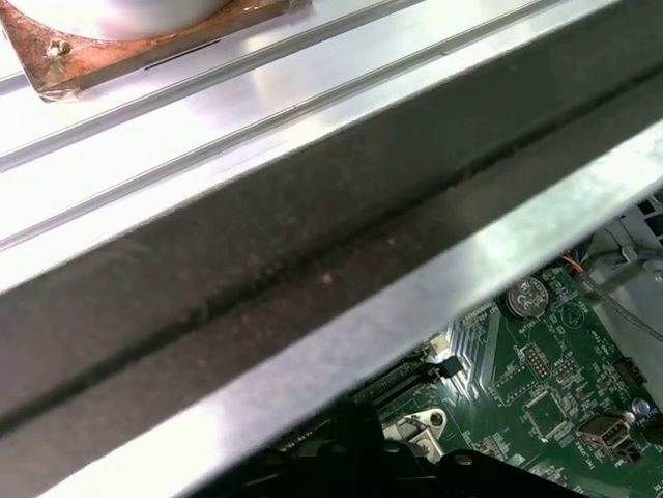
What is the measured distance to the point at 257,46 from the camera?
0.231 meters

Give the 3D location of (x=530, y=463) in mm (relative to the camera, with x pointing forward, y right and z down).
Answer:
(177, 87, 91)

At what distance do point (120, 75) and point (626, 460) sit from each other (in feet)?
1.008

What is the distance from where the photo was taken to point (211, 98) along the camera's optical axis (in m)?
0.221

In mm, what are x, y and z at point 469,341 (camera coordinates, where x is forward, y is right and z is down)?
(186, 63, 40)

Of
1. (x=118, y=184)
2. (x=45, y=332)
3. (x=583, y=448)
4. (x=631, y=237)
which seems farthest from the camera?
(x=631, y=237)

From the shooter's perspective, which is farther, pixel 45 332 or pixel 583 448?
pixel 583 448

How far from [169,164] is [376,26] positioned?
0.148m

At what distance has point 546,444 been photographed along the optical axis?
180mm

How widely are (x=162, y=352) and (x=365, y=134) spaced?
0.023 meters

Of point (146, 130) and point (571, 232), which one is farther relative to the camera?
point (146, 130)

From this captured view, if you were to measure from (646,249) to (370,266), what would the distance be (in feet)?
0.835

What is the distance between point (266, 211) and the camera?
31 mm

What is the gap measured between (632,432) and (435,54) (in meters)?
0.224

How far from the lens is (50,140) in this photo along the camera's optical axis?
8.04 inches

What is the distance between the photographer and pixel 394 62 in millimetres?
241

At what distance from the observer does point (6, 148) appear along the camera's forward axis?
200 mm

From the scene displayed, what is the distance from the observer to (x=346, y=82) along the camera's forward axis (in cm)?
23.4

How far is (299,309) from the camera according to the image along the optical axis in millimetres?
32

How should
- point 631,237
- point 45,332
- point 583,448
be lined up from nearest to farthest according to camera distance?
point 45,332 < point 583,448 < point 631,237

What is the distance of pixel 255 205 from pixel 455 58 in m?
0.256

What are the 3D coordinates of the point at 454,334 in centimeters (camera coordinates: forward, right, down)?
(18.6, 5.6, 3.7)

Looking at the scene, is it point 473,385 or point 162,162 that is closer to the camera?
point 473,385
